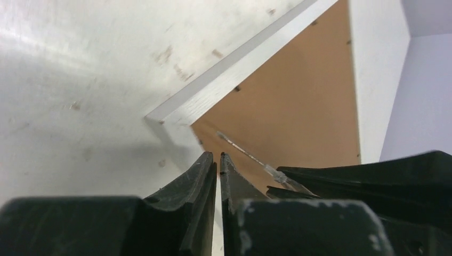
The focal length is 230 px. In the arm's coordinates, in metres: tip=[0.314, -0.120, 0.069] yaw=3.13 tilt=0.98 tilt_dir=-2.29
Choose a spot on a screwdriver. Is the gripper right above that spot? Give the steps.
Screwdriver: pixel (291, 185)
Spot straight below the gripper: (183, 145)
Error right in the picture ≈ 0.084 m
Error up in the picture ≈ -0.043 m
Picture right, in the arm's axes = (cos(yaw), sin(yaw)) = (cos(3.13), sin(3.13)) = (-1.000, 0.012)
Picture up, in the arm's axes = (-sin(yaw), cos(yaw)) = (-0.012, -1.000)
Move = error right · picture right + error up · picture up = 0.084 · (-1.000, 0.012) + (-0.043) · (-0.012, -1.000) = (-0.083, 0.044) m
Goal = tip + move = (0.314, -0.120) + (-0.083, 0.044) = (0.231, -0.076) m
Distance to move = √((-0.083)² + 0.044²) = 0.094 m
Lined up (within 0.02 m)? 0.094 ≥ 0.02, so no
